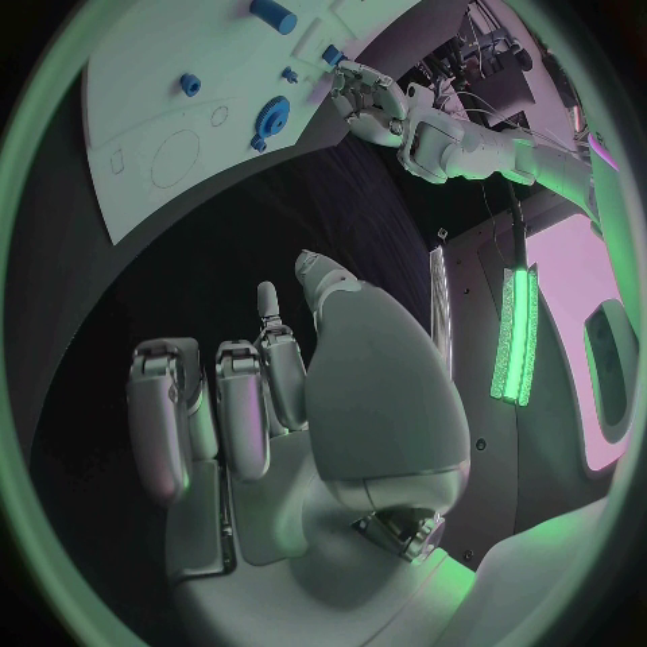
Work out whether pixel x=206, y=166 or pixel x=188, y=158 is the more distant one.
Pixel x=206, y=166.
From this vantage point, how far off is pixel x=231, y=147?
8.6 inches.
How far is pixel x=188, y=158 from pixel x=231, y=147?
3.1 inches.
